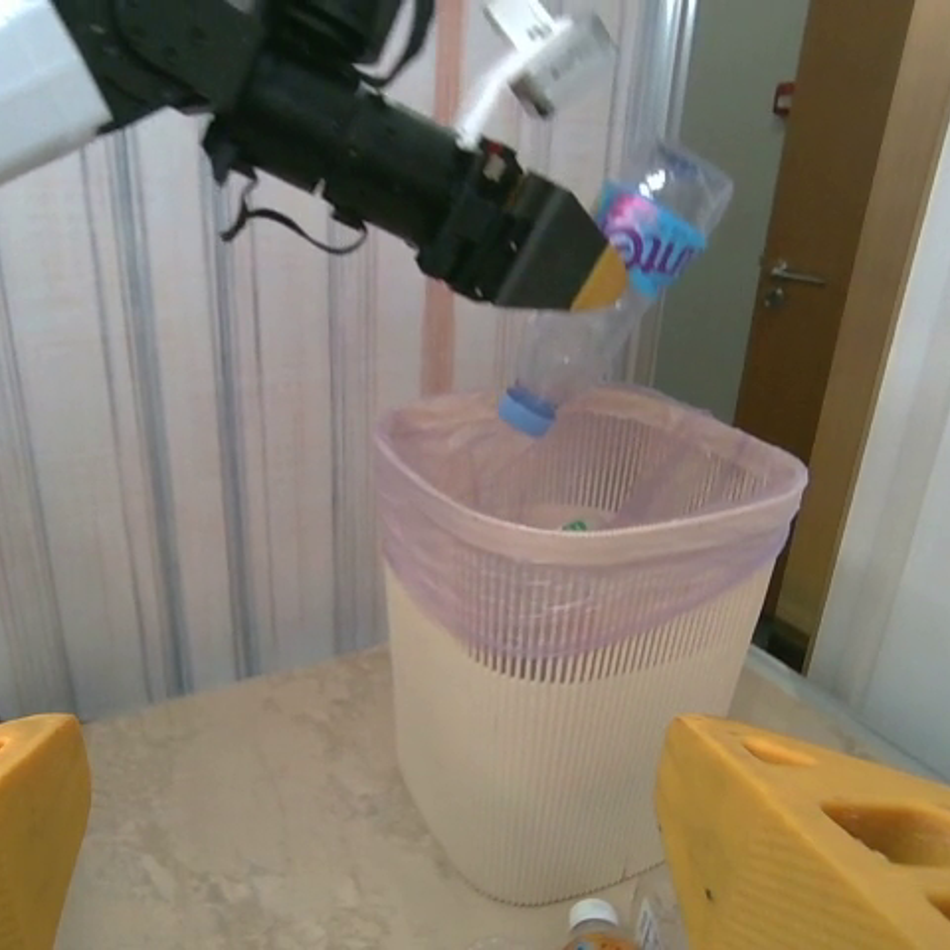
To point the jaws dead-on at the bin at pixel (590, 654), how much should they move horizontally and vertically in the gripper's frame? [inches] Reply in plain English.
To line the gripper up with the bin at pixel (590, 654) in its own frame, it should move 4.9 in to the right and 8.7 in down.
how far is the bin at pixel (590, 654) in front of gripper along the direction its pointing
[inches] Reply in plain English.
Ignoring sideways offset, the bin at pixel (590, 654) is ahead of the fingertips along the gripper's axis by 11.1 in.
